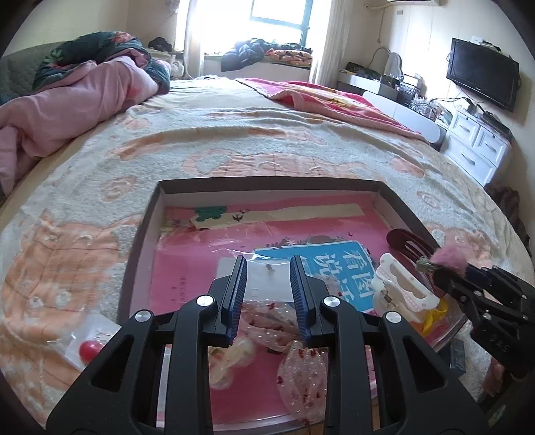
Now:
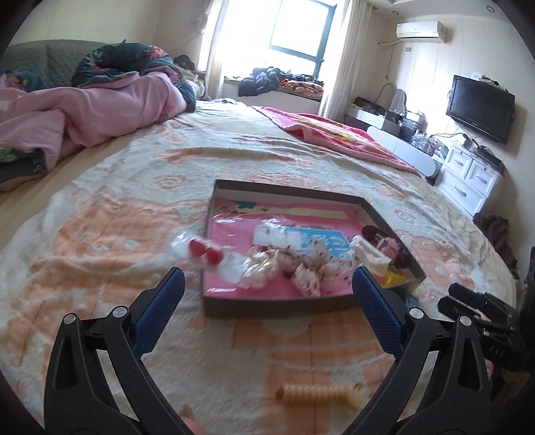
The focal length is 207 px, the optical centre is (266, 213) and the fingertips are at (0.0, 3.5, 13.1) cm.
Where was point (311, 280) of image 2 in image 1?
[312, 380]
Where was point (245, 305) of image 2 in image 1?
out of view
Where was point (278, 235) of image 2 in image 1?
[256, 276]
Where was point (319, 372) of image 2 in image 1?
out of view
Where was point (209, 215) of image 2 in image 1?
[142, 244]
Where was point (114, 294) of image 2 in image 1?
[52, 375]
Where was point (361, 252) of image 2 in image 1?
[396, 291]
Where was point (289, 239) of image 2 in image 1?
[276, 280]
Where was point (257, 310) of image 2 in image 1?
out of view
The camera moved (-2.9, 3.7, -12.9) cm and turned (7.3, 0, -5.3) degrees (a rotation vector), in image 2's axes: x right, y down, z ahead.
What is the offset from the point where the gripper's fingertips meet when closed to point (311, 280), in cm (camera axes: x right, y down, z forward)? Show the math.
Same point in image 1: (312, 380)
Lens distortion: too large to triangulate
Estimated depth ≈ 20.1 cm
Right of the camera ≈ 4.6 cm
Down from the camera ≈ 6.9 cm
Offset = (right, down, depth) - fingertips = (4.6, 6.9, 20.1) - (0.0, 3.5, 13.1) = (4.6, 3.4, 7.0) cm
Is that point where the fingertips would close? no
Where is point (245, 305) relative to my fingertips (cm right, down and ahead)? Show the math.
Same point in image 1: out of view, so can't triangulate
Estimated depth ≈ 16.8 cm
Right of the camera ≈ -1.8 cm
Down from the camera ≈ 8.1 cm
Offset = (right, down, depth) - fingertips = (-1.8, 8.1, 16.8) - (0.0, 3.5, 13.1) = (-1.8, 4.6, 3.7) cm
Is that point where the fingertips would close? no
